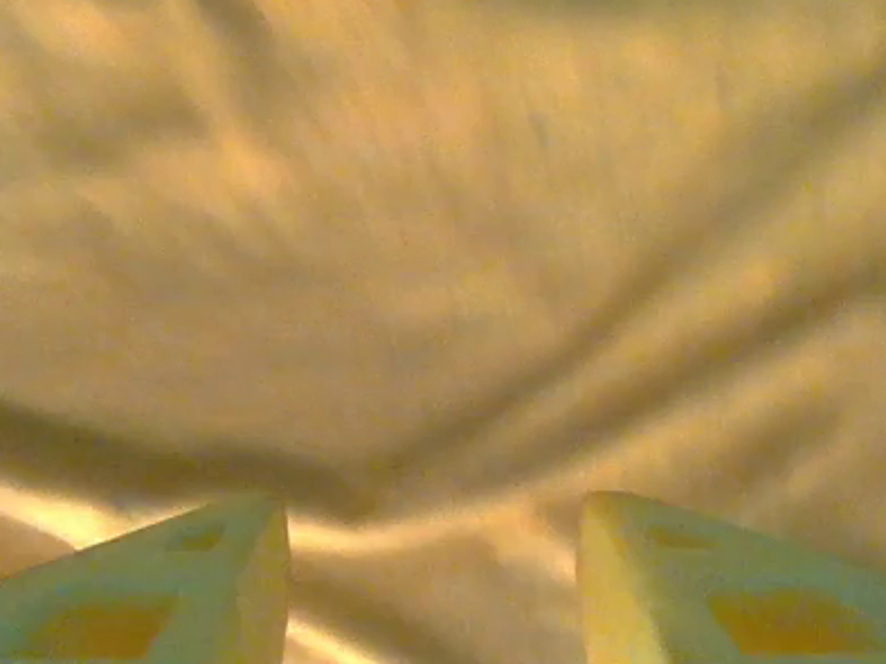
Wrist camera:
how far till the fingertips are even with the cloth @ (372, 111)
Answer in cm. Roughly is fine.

It's 13 cm.

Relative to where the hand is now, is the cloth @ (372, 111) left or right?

It's left for the cloth @ (372, 111).

